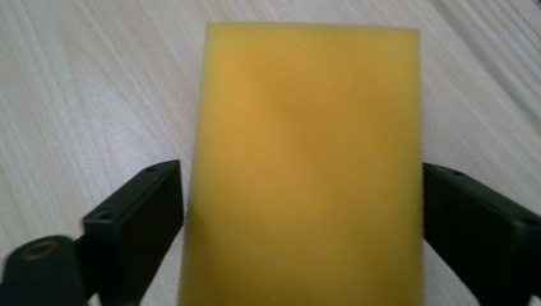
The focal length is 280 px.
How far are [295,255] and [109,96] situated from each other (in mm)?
106

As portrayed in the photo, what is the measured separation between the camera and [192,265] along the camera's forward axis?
0.078 m

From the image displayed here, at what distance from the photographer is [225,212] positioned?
7.8 centimetres

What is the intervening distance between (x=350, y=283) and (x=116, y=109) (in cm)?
11.5

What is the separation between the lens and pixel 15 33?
0.130 meters

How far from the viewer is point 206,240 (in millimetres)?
78

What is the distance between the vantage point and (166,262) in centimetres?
11.0

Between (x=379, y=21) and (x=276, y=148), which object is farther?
(x=379, y=21)

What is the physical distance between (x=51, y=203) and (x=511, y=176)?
0.189 meters

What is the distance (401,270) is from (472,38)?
10.8cm

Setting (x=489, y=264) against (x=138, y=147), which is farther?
(x=138, y=147)

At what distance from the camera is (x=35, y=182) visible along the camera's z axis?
118 millimetres

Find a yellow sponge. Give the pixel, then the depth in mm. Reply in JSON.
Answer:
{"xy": [306, 145], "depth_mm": 79}

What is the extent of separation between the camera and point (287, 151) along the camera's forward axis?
0.079 m

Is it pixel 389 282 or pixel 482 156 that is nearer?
pixel 389 282

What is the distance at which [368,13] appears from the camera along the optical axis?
0.125m

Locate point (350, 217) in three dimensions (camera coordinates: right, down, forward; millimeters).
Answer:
(22, 18, 77)

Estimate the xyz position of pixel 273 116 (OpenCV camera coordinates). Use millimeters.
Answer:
(1, -10, 80)
